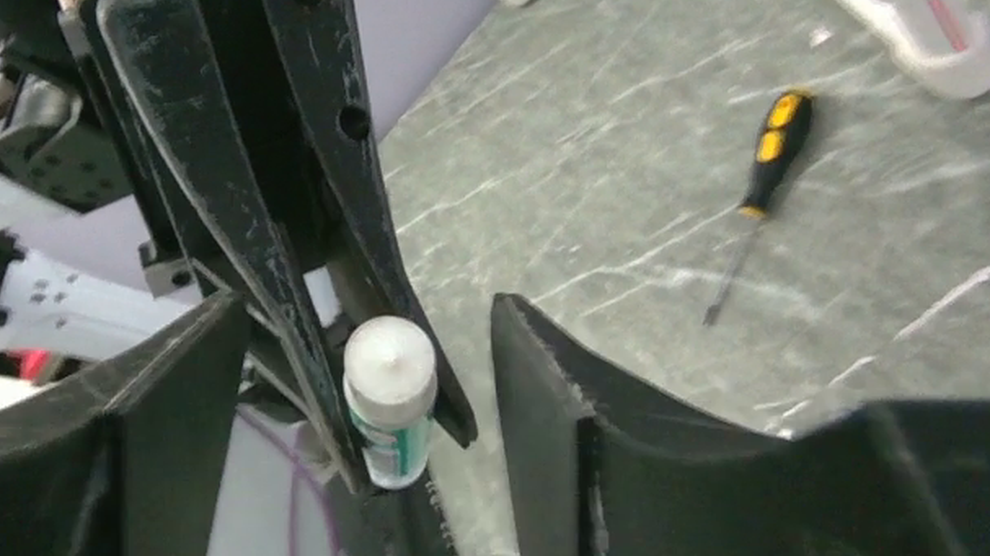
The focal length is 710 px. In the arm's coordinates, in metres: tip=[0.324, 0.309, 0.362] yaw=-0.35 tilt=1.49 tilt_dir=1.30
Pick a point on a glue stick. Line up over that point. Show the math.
Glue stick: at (392, 357)
Going straight down, the gripper lands at: (370, 305)
Error right in the picture ≈ 0.006 m
Error up in the picture ≈ -0.013 m
Picture right, in the arm's axes = (cos(yaw), sin(yaw)) = (cos(-0.35), sin(-0.35)) = (0.939, -0.343)
Picture up, in the arm's axes = (-sin(yaw), cos(yaw)) = (0.343, 0.939)
Move = error right · picture right + error up · picture up = 0.006 · (0.939, -0.343) + (-0.013) · (0.343, 0.939) = (0.001, -0.014) m
New position = tip + move = (0.324, 0.309) + (0.001, -0.014) = (0.325, 0.295) m
Distance to move = √(0.001² + (-0.014)²) = 0.014 m
Lined up before the move (within 0.02 m)? 0.014 < 0.02, so yes
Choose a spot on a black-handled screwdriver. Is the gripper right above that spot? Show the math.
Black-handled screwdriver: at (780, 139)
Going straight down, the gripper lands at: (370, 305)
Error right in the picture ≈ 0.012 m
Error up in the picture ≈ 0.217 m
Picture right, in the arm's axes = (cos(yaw), sin(yaw)) = (cos(-0.35), sin(-0.35)) = (0.939, -0.343)
Picture up, in the arm's axes = (-sin(yaw), cos(yaw)) = (0.343, 0.939)
Move = error right · picture right + error up · picture up = 0.012 · (0.939, -0.343) + 0.217 · (0.343, 0.939) = (0.086, 0.200) m
New position = tip + move = (0.324, 0.309) + (0.086, 0.200) = (0.410, 0.509) m
Distance to move = √(0.086² + 0.200²) = 0.218 m
Lined up (within 0.02 m)? 0.218 ≥ 0.02, so no
